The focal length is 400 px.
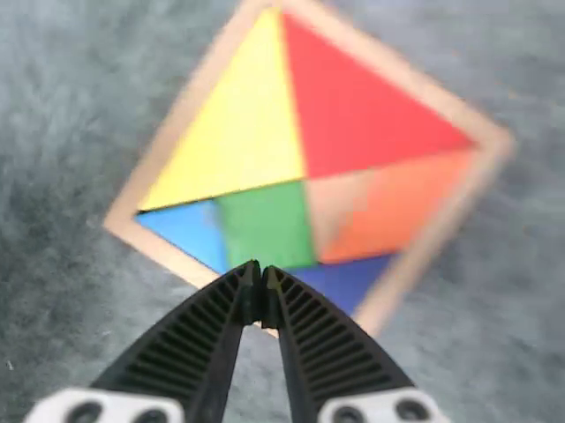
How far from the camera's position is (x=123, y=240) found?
0.184 metres

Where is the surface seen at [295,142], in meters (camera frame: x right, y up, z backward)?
(0.007, 0.028, -0.170)

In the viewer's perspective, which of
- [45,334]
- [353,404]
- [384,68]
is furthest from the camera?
[45,334]

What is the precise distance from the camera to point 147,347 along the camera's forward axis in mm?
89

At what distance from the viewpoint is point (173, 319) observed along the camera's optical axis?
0.319 feet

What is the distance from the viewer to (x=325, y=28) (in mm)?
166

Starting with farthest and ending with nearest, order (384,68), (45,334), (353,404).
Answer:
(45,334), (384,68), (353,404)

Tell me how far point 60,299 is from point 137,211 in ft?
0.186

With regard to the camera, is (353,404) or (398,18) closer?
(353,404)

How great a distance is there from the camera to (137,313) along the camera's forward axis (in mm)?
185

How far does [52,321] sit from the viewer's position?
188 mm

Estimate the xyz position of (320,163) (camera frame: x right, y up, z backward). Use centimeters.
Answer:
(1.8, 1.9, -17.0)

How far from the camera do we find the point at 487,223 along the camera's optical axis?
0.175 metres

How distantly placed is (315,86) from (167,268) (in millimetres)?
103

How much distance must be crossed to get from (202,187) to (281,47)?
0.068m

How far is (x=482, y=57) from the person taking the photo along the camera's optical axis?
0.165 m

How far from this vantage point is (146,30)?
177 mm

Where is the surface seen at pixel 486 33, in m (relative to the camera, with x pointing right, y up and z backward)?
(0.084, 0.070, -0.161)

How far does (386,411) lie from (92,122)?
0.547ft

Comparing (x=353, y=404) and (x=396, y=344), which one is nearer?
(x=353, y=404)

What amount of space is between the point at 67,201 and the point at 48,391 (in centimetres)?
9.1

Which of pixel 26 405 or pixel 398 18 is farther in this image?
pixel 26 405
